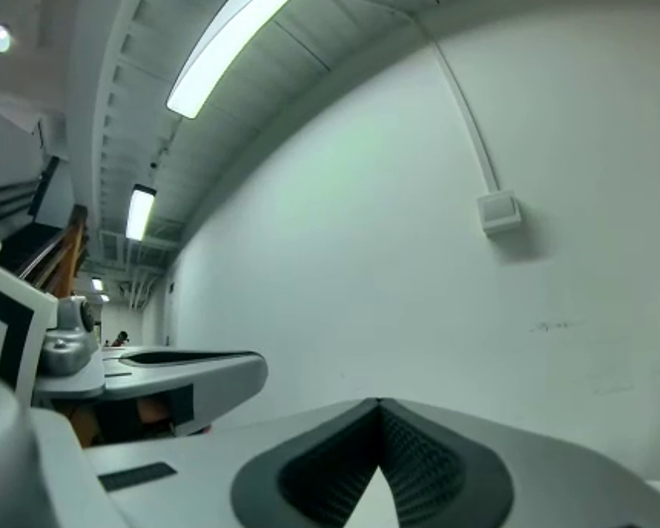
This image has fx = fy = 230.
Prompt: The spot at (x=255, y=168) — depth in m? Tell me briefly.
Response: Maybe 1.56m.

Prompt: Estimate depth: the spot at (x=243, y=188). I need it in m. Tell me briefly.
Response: The camera is 1.65m from the spot at (x=243, y=188).

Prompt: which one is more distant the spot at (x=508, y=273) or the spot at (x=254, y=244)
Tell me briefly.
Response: The spot at (x=254, y=244) lies farther out.

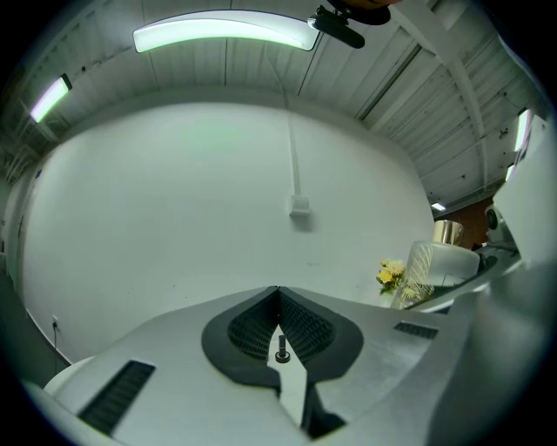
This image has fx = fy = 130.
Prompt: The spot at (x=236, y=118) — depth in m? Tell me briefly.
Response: Maybe 0.72m.

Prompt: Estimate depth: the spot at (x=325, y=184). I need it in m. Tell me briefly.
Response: The camera is 0.70m from the spot at (x=325, y=184).

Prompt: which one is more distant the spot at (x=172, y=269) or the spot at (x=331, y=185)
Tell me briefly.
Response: The spot at (x=331, y=185) lies farther out.

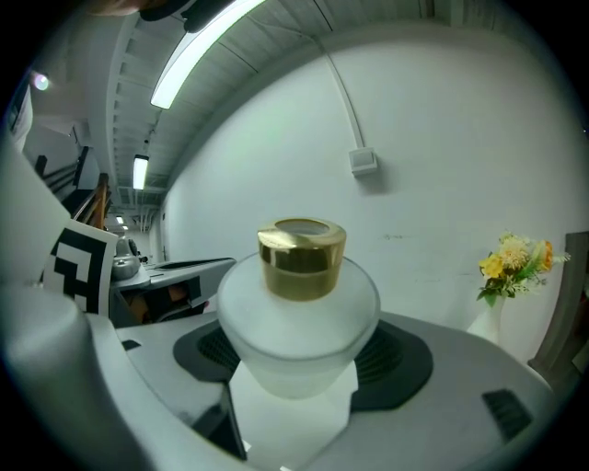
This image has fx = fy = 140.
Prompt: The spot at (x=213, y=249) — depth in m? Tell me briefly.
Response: Maybe 1.04m.

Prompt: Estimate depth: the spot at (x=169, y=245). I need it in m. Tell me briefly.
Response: The camera is 2.14m from the spot at (x=169, y=245).

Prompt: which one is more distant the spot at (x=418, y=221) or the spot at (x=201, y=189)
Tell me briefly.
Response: The spot at (x=201, y=189) lies farther out.

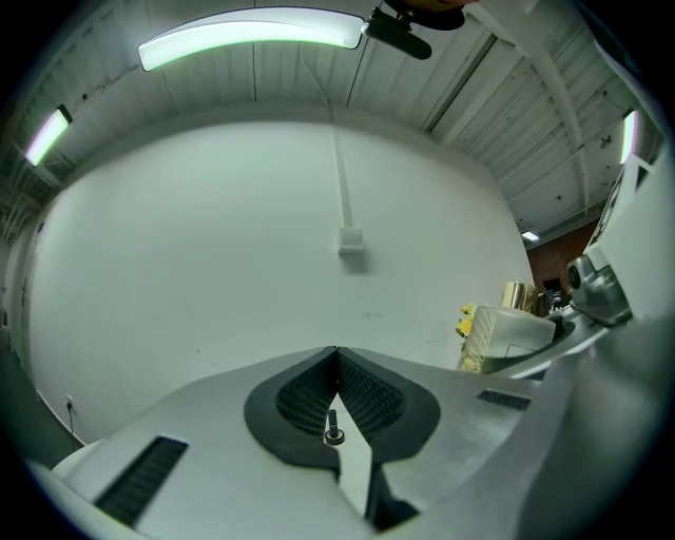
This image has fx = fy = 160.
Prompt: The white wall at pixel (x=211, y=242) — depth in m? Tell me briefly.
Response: Maybe 0.48m.

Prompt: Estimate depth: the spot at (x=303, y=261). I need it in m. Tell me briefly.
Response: The camera is 0.53m from the spot at (x=303, y=261).

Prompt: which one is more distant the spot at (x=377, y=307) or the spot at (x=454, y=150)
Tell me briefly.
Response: The spot at (x=454, y=150) lies farther out.

